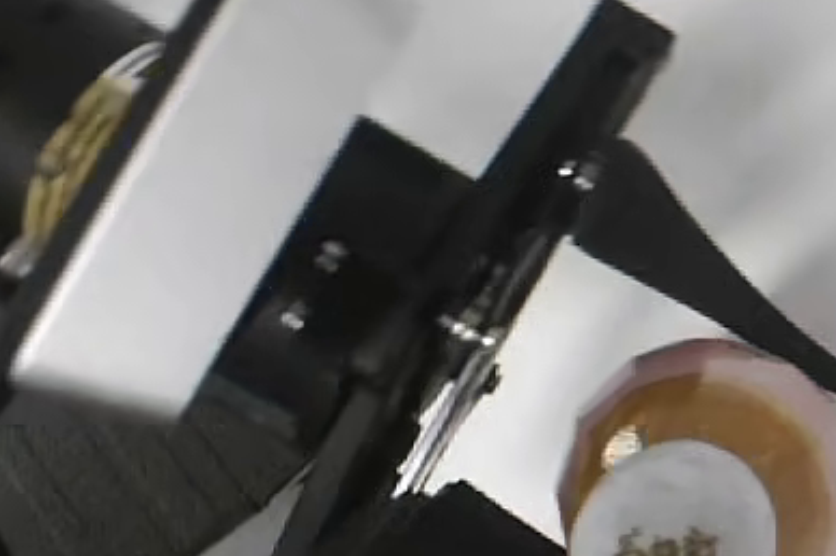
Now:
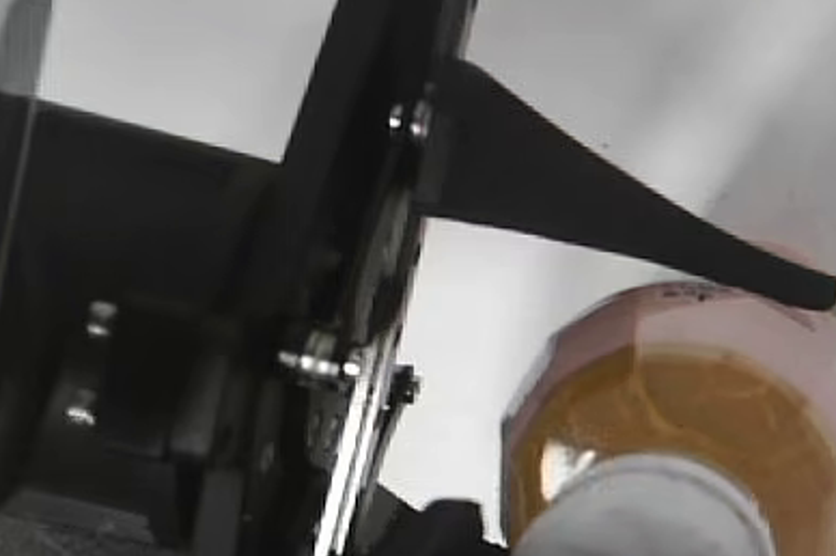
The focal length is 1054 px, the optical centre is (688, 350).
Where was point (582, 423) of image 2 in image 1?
[647, 421]
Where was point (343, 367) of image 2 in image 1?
[482, 338]
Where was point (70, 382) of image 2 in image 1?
[284, 297]
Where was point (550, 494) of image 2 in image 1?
[616, 461]
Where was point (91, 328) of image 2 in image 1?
[319, 260]
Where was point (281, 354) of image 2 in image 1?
[441, 316]
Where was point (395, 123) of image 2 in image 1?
[564, 173]
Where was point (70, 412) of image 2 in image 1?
[282, 317]
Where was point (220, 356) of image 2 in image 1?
[405, 304]
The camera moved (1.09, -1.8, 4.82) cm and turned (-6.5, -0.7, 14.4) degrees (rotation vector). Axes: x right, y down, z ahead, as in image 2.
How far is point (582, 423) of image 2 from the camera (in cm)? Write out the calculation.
Same point in image 1: (647, 421)
Lens distortion: small
Without the rotation = (647, 421) rotated by (6.5, 0.7, -14.4) degrees = (664, 309)
Shift in y = 309 - 423 = -114 px
Pixels from centre = 309 - 350 = -41 px
Depth = (focal length · move down - pixels from centre · move ahead) / shift = (1054 · (-1.8) - (-41) · 4.82) / (-114) = (-1897.2 - (-197.62)) / (-114) = -1699.58 / (-114) = 14.9 cm
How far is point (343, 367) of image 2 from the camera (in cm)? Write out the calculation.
Same point in image 1: (482, 338)
Lens distortion: small
Without the rotation = (482, 338) rotated by (6.5, 0.7, -14.4) degrees = (483, 270)
Shift in x = 483 - 343 = 140 px
Pixels from centre = 483 - 688 = -205 px
Depth = (focal length · move right - pixels from centre · move ahead) / shift = (1054 · 1.09 - (-205) · 4.82) / 140 = (1148.86 - (-988.1)) / 140 = 2136.96 / 140 = 15.3 cm
